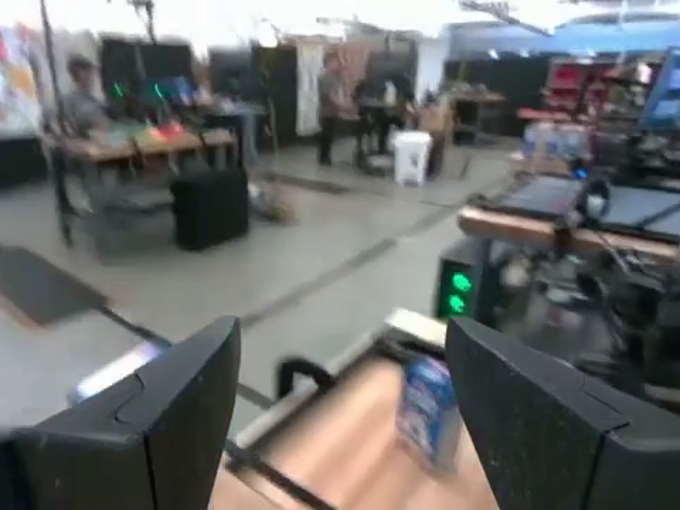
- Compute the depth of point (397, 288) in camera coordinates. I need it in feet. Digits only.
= 10.7
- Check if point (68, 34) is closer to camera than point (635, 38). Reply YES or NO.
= YES
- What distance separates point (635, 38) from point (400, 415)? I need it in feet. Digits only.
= 19.7
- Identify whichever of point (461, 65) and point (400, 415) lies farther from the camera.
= point (461, 65)
